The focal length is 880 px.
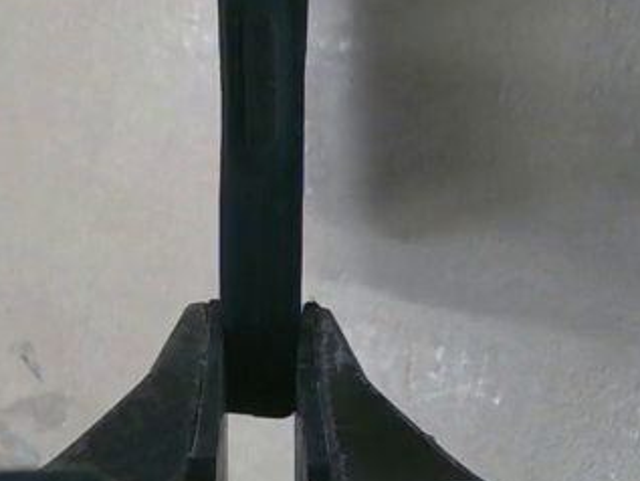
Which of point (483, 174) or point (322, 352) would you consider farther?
point (483, 174)

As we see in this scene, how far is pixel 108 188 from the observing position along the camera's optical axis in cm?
25.7

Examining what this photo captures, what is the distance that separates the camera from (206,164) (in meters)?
0.235

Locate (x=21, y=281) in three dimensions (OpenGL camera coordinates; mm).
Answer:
(-99, -14, -285)

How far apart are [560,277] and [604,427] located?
0.034m

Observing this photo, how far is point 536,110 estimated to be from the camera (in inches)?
7.34

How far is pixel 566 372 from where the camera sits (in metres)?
0.194

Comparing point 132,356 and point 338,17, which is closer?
point 338,17

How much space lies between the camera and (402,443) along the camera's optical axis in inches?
3.53

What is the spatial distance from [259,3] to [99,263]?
0.163 metres

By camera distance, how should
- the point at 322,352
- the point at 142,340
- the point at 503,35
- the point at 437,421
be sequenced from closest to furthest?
the point at 322,352 < the point at 503,35 < the point at 437,421 < the point at 142,340

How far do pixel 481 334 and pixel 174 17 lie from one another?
114 millimetres

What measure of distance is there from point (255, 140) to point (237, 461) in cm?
15.1

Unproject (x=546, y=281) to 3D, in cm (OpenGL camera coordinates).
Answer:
(4.9, -0.9, -19.3)

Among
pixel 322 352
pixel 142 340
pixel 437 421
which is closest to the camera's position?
pixel 322 352

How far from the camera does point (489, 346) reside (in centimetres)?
20.3

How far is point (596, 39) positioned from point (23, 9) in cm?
17.1

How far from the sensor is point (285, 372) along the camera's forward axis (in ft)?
0.419

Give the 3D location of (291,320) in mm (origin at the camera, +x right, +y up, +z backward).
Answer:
(-4, -11, -126)

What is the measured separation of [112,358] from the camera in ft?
0.886

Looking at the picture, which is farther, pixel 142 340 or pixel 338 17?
pixel 142 340

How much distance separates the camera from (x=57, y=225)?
27.1cm
